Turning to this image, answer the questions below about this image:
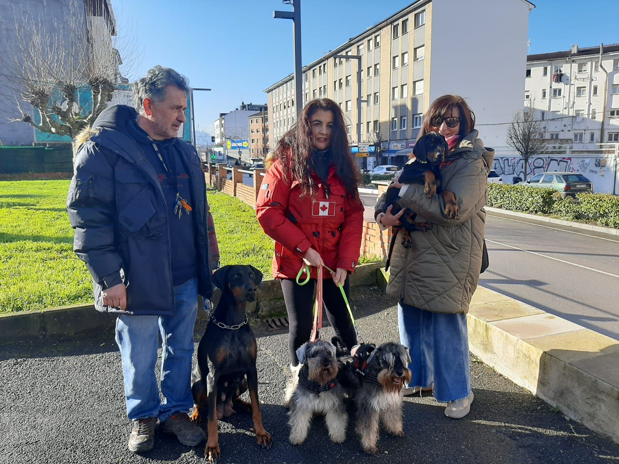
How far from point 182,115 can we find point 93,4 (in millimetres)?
34794

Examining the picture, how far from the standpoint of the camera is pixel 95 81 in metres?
15.5

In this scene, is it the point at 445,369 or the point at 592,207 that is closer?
the point at 445,369

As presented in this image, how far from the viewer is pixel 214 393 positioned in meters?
2.74

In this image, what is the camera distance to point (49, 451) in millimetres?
2734

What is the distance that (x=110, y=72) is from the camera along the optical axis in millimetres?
16781

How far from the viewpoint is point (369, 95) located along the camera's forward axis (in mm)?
47938

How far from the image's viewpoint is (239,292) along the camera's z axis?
2.75 meters

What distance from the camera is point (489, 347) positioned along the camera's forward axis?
388cm

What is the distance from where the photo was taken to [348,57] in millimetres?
22141

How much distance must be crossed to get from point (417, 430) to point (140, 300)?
83.5 inches

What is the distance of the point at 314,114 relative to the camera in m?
3.07

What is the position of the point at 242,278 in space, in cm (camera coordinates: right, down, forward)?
(-44, 31, 277)

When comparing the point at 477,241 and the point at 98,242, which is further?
the point at 477,241

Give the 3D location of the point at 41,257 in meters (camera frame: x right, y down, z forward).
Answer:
(-4.50, 0.43, 7.03)

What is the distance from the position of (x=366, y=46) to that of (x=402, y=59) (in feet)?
26.0

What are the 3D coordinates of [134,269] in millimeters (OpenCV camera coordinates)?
(-1102, 234, 2625)

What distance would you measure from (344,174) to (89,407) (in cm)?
266

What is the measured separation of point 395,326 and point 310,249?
7.51 ft

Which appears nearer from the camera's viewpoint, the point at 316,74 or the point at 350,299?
the point at 350,299

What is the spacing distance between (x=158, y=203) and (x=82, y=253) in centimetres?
53

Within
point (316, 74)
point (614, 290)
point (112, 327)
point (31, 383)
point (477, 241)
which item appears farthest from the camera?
point (316, 74)

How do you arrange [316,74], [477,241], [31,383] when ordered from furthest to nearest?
[316,74], [31,383], [477,241]
